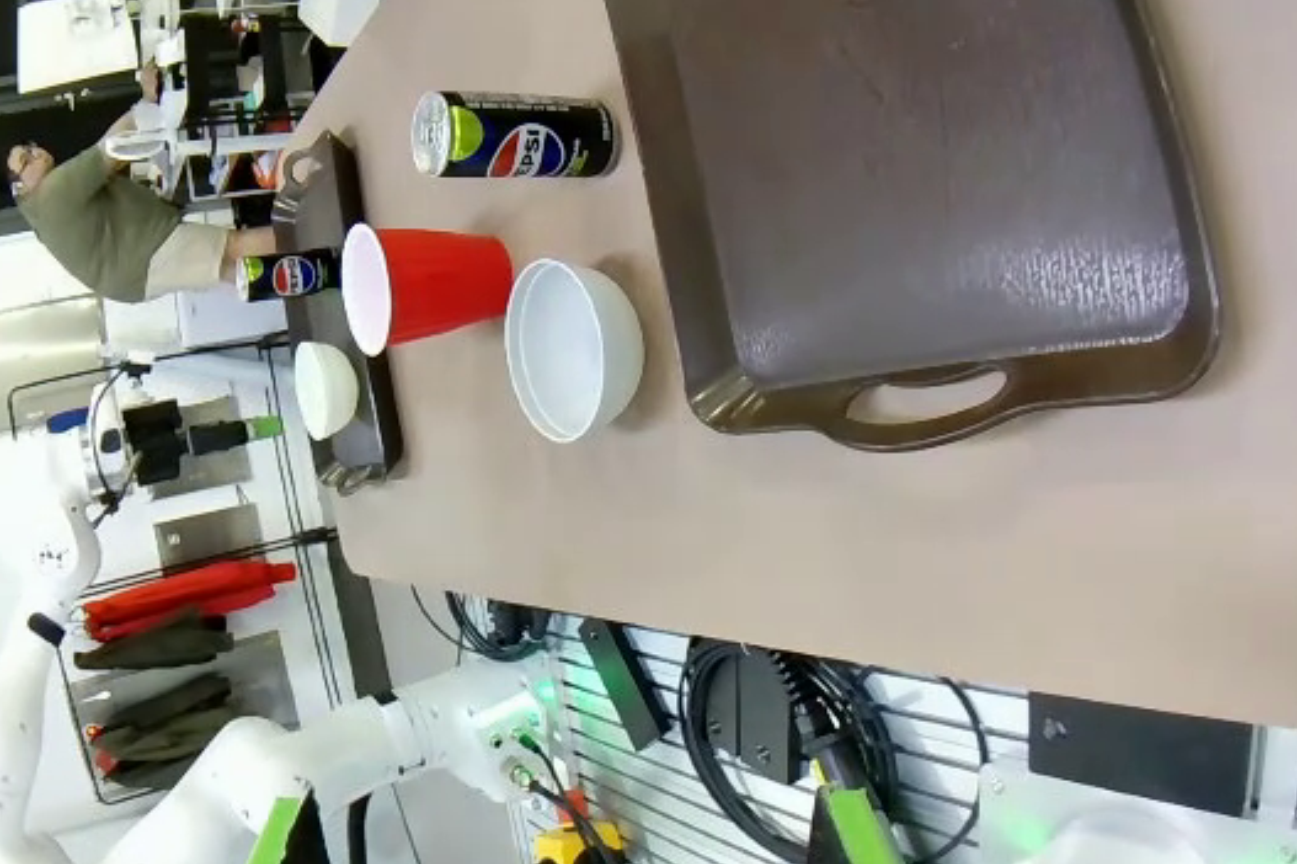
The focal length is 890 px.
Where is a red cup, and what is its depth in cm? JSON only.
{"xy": [414, 284], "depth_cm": 59.7}
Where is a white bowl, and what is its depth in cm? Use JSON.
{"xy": [323, 370], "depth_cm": 93.2}
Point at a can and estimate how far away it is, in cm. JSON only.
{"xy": [471, 136], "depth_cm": 45.1}
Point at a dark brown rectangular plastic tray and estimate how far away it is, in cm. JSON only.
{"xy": [919, 173], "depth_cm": 33.0}
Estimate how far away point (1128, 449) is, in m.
0.286
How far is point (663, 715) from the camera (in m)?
0.872
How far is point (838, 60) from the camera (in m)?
0.344
